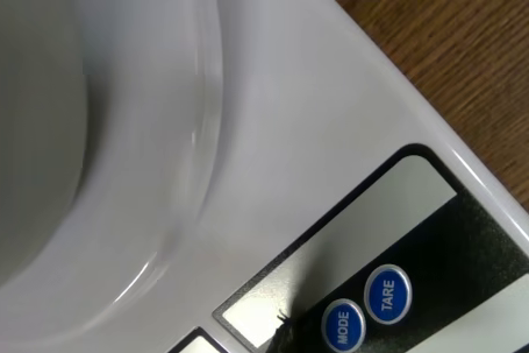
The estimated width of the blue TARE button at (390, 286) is 0.011 m.
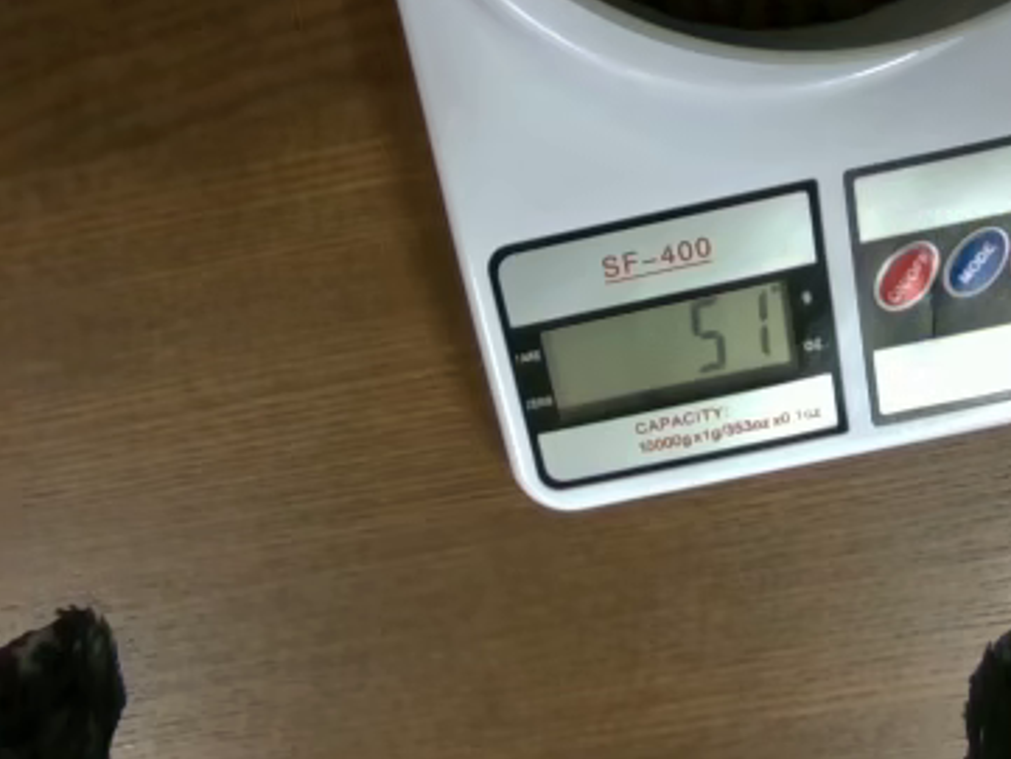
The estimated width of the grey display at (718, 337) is 0.018 m.
